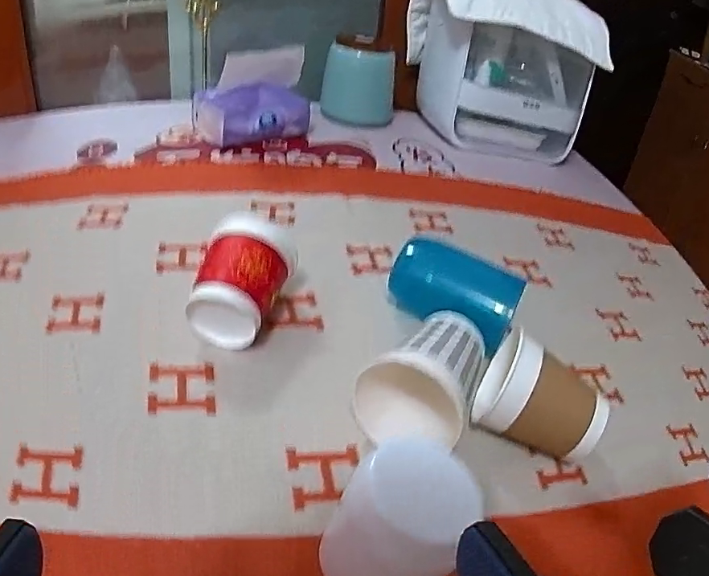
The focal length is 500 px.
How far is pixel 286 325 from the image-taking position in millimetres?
373

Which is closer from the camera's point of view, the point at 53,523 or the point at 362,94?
the point at 53,523

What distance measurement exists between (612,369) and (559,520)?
0.607ft

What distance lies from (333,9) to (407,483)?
2.603 feet

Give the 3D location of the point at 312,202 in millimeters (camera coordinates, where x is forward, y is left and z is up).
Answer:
(525, 42, 91)

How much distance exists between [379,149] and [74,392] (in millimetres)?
526

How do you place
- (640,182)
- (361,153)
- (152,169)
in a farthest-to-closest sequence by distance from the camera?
(640,182), (361,153), (152,169)

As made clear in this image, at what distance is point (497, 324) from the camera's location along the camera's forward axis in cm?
35.9

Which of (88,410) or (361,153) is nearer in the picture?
(88,410)

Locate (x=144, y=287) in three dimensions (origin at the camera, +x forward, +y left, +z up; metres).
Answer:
(0.381, 0.171, 0.004)

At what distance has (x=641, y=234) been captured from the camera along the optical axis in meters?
0.68

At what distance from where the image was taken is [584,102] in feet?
2.37

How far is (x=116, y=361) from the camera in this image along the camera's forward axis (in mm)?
315

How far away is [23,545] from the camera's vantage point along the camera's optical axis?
76 millimetres

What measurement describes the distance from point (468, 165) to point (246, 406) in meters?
0.53

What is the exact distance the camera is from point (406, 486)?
189mm

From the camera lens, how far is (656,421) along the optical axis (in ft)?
1.24

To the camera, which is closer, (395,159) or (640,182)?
(395,159)

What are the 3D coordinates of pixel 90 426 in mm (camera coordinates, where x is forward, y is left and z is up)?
(270, 165, -85)

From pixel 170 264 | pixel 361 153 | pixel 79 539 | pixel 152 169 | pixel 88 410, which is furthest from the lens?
pixel 361 153

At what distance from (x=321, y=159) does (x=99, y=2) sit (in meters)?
0.47

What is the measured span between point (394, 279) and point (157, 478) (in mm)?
230

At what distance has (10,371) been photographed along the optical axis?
288 mm
